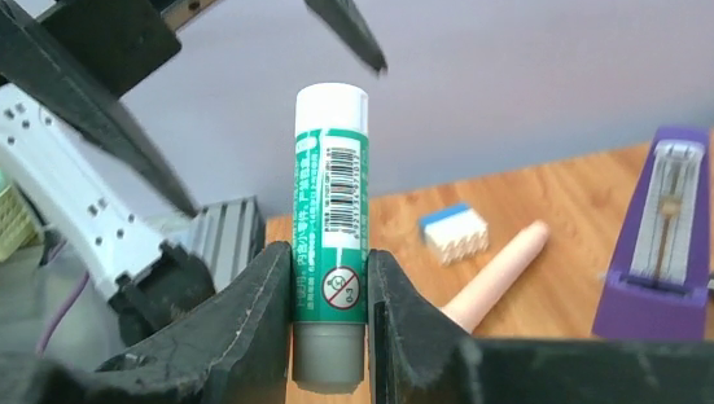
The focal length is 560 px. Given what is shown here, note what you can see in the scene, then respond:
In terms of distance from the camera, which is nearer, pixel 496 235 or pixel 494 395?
pixel 494 395

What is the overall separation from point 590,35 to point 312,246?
0.721m

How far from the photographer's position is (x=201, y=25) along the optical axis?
683mm

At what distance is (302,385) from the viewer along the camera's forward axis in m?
0.129

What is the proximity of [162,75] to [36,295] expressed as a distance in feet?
1.093

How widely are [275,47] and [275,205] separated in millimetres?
245

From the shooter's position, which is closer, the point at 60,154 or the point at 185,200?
the point at 185,200

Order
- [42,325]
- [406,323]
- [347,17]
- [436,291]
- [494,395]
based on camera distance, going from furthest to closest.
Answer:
[42,325] → [436,291] → [347,17] → [406,323] → [494,395]

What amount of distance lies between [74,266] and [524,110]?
66.5cm

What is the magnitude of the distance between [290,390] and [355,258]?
44.7cm

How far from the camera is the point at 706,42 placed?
754mm

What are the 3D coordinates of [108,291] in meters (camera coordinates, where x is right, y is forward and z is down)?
(-0.209, 0.466, 0.076)

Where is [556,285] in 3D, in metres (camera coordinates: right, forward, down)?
(0.213, 0.596, 0.089)

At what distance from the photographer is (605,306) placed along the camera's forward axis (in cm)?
51.5

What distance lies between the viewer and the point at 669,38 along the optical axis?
0.746 meters

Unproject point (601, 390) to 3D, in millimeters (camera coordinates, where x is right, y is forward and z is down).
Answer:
(14, 33, 11)

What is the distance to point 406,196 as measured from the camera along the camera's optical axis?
778mm

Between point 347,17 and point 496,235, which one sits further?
point 496,235

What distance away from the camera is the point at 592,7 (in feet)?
2.342

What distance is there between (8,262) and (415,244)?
59.0cm

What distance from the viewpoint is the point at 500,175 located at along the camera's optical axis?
784 millimetres

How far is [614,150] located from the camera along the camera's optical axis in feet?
2.573

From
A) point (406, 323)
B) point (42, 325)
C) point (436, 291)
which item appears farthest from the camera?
point (42, 325)
